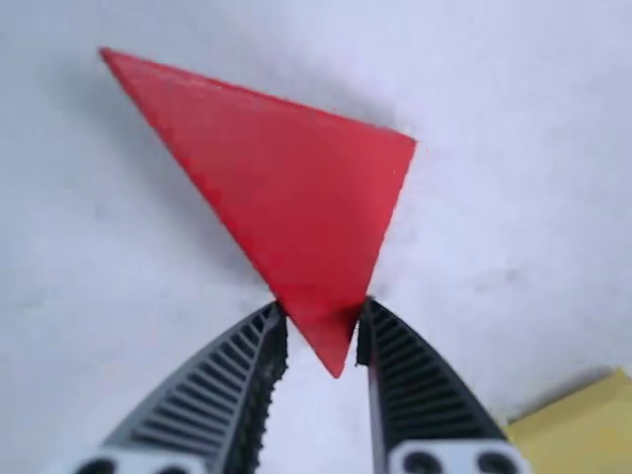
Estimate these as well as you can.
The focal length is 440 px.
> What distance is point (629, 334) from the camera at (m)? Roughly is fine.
around 0.14 meters
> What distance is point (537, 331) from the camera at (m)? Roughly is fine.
around 0.14 meters
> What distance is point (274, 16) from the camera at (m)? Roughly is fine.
around 0.11 meters
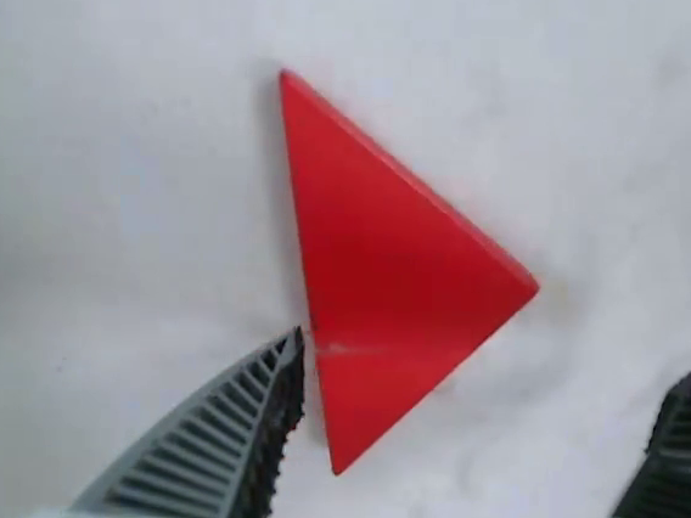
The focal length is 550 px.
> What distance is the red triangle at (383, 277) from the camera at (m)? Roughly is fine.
around 0.12 meters
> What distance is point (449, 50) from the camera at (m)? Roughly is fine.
around 0.11 meters
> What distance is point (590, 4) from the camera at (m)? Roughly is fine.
around 0.11 meters
